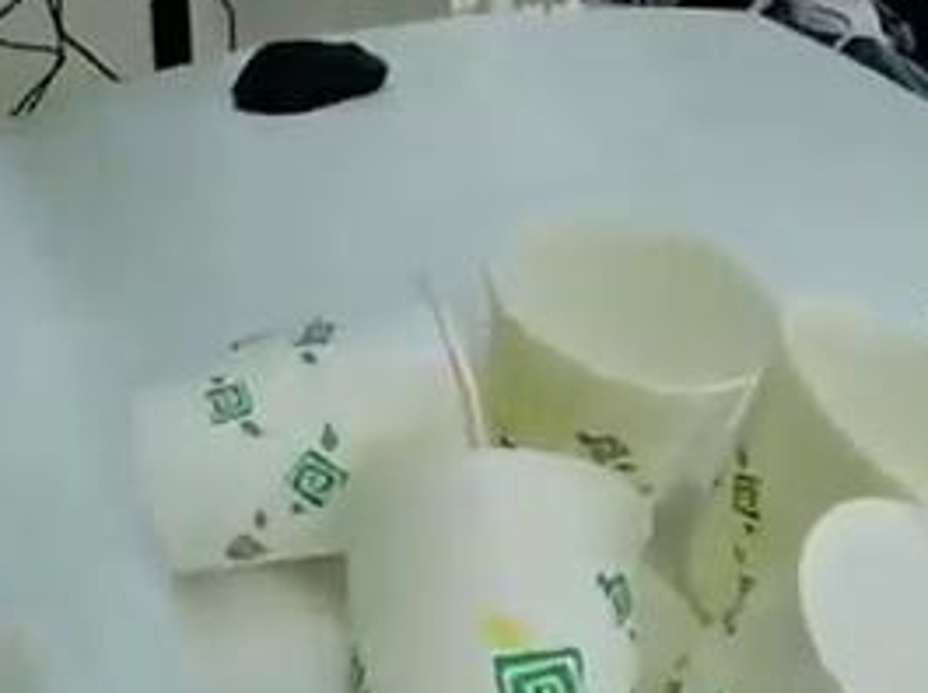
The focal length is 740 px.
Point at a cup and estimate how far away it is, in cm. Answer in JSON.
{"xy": [639, 334], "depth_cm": 15.8}
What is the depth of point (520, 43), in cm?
55.1
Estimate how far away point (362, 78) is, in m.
0.420
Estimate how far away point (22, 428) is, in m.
0.225
